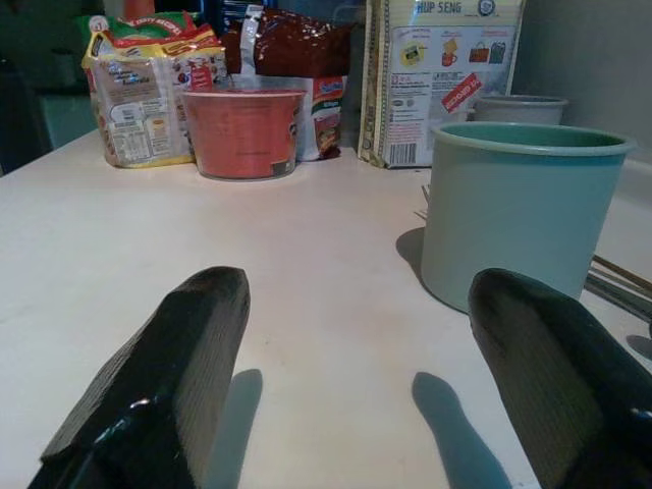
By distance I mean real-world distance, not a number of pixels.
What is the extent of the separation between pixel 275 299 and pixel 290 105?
259 millimetres

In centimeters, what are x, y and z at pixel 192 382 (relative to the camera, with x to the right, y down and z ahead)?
(-2.2, 2.3, 6.5)

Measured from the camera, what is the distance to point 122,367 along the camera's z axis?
0.063m

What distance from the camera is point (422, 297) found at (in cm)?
20.7

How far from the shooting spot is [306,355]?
166 mm

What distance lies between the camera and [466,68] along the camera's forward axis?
430 millimetres

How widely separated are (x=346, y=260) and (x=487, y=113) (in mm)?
252

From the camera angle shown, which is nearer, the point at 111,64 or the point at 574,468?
the point at 574,468

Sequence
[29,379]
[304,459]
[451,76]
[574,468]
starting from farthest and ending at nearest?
[451,76] → [29,379] → [304,459] → [574,468]

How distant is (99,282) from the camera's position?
219 millimetres

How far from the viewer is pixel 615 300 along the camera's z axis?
20.6 cm

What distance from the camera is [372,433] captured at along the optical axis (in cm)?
13.0

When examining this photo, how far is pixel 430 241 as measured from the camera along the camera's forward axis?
20.6 cm

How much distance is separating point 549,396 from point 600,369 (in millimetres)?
11

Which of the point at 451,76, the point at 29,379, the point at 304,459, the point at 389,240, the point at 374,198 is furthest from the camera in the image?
the point at 451,76

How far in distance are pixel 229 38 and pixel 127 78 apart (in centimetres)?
12.7

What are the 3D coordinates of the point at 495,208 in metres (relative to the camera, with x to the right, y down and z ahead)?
(0.068, -0.013, 0.167)

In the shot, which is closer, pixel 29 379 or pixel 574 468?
pixel 574 468

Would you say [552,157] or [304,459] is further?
[552,157]

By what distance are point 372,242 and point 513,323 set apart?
0.190 m

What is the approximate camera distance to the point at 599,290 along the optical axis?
0.215m

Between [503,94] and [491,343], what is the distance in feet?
1.412

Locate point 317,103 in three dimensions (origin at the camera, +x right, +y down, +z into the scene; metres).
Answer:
(-0.014, -0.158, 0.479)
